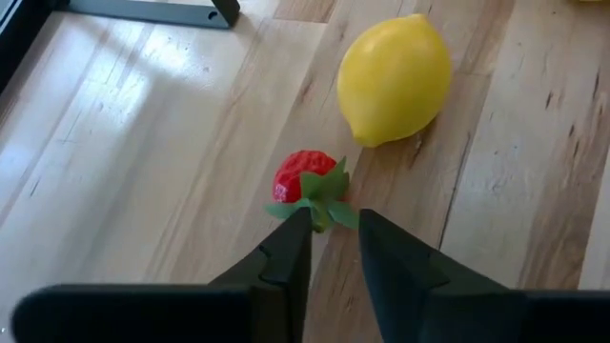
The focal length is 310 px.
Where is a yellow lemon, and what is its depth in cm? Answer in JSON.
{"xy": [395, 76], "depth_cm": 11.4}
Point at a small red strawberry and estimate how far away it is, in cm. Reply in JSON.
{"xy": [301, 178], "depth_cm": 11.0}
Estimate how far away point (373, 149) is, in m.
0.14
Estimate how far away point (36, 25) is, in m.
0.27
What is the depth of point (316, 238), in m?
0.13
